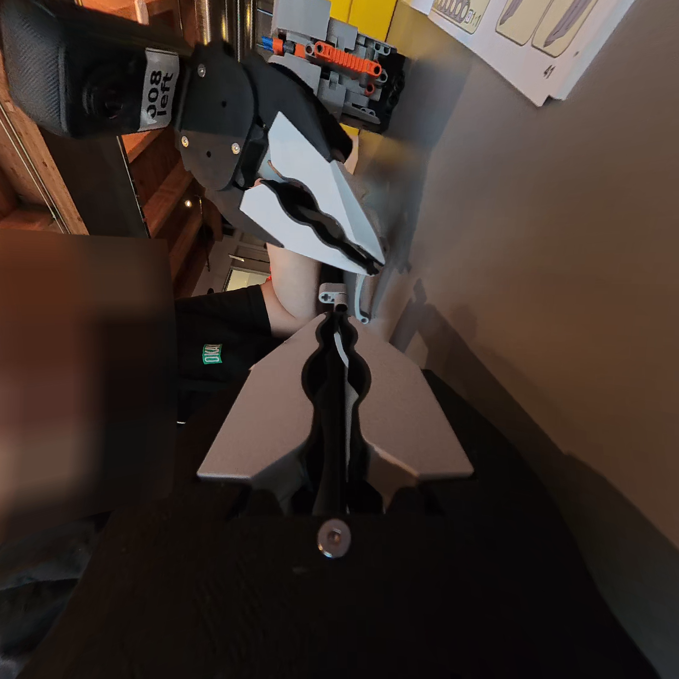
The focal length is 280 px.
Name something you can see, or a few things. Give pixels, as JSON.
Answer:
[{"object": "panel", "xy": [361, 297]}]

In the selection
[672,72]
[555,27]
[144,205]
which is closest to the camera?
[672,72]

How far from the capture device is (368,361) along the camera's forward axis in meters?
0.099

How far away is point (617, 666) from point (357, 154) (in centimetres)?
50.1

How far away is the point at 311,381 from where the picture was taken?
10.0 cm

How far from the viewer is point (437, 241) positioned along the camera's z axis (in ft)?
0.479

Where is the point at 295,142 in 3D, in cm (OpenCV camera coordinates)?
(-2.5, -11.1, 16.1)

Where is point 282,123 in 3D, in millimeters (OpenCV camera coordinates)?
(-32, -122, 160)

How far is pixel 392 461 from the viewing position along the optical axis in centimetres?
6.7

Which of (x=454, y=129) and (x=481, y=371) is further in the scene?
(x=454, y=129)

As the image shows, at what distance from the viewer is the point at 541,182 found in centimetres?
8.9

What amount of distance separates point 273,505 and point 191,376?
374 mm

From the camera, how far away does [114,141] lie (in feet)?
8.867

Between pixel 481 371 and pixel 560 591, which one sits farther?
pixel 481 371

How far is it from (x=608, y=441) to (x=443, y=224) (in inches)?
4.56

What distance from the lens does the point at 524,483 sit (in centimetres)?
6.2

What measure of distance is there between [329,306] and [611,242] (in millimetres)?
303

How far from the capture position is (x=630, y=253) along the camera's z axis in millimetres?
62
